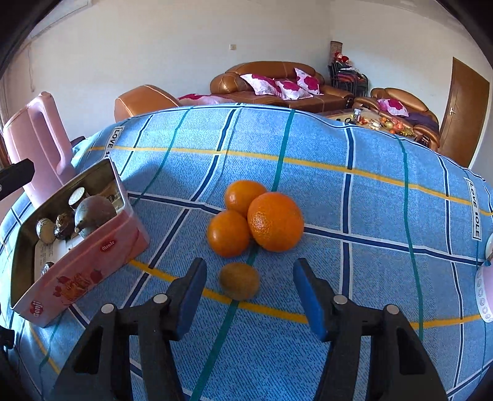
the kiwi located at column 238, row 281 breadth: 3 centimeters.
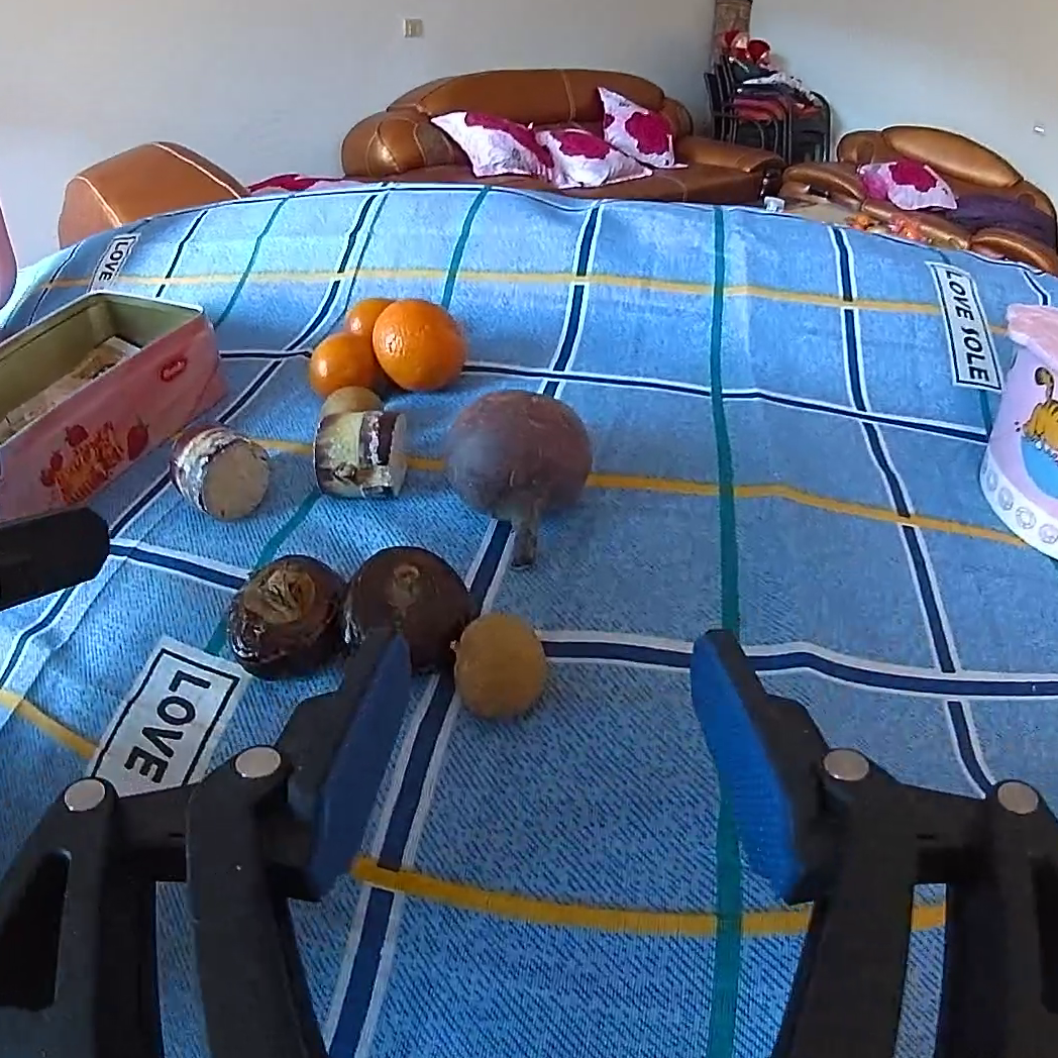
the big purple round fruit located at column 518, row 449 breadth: 5 centimeters.
